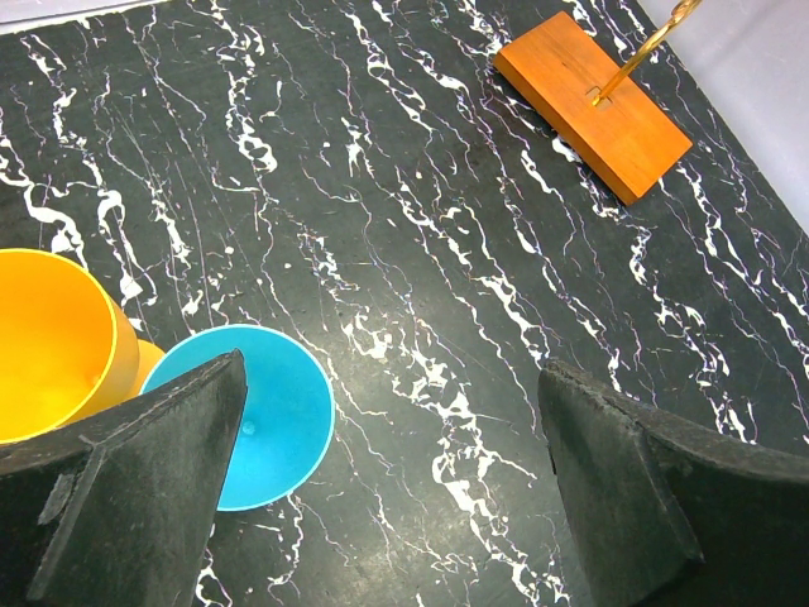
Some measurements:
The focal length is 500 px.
In the photo, does the orange cup appear to the left of the hand?
=> Yes.
